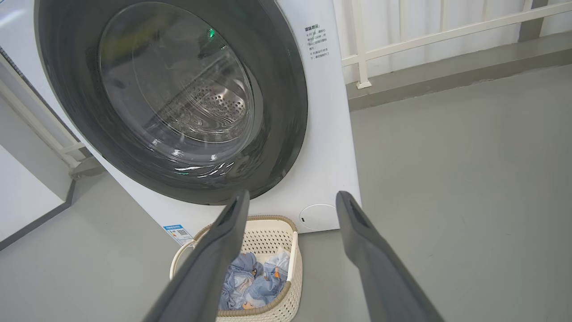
- Let me know the depth of the surface at (x=438, y=77). (in inches)
- 38.0 in
- For this image, determine the depth of the surface at (x=102, y=136). (in inches)
- 17.4 in
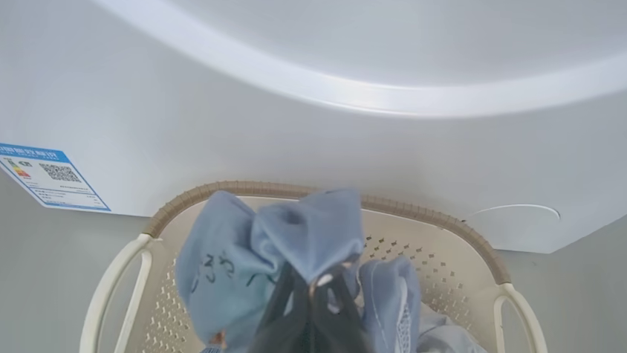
- Let me know the depth of the surface at (x=391, y=135). (in inches)
- 10.0 in
- For this image, determine the depth of the surface at (x=538, y=300). (in inches)
- 16.2 in
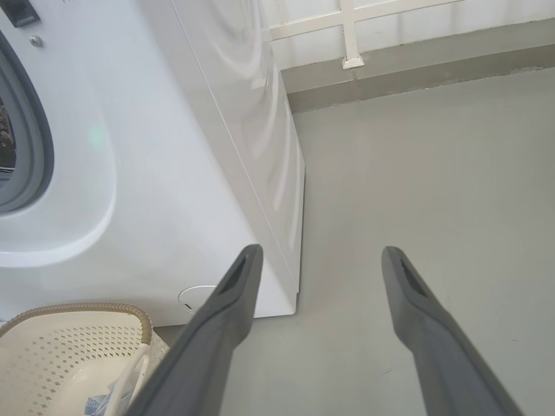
- Let me know the depth of the surface at (x=227, y=144). (in inches)
- 11.6 in
- For this image, determine the depth of the surface at (x=493, y=62). (in inches)
- 30.3 in
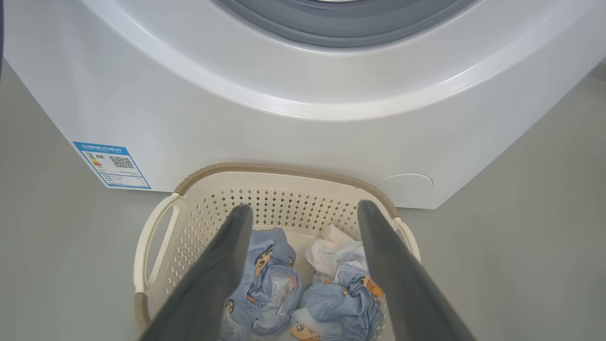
- Let me know the depth of the surface at (x=60, y=328). (in inches)
- 13.0 in
- For this image, determine the depth of the surface at (x=107, y=160). (in inches)
- 14.3 in
